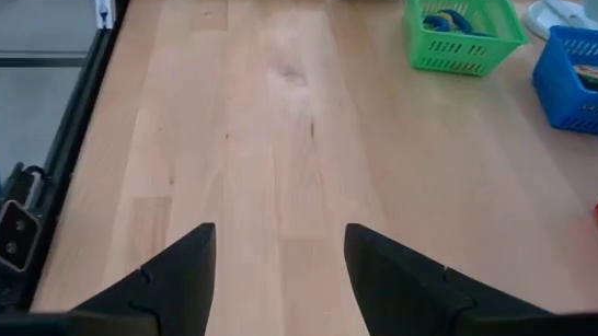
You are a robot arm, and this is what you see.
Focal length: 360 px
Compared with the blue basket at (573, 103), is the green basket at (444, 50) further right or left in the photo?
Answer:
Left.
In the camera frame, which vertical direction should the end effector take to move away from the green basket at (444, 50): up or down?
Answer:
Down.
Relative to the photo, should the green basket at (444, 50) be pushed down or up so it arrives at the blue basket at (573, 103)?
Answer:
Down.
